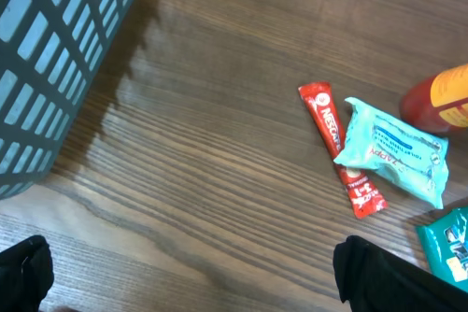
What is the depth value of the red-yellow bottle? approximately 28.4 centimeters
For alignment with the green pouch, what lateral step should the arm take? 26.9 centimeters to the right
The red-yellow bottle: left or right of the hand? right
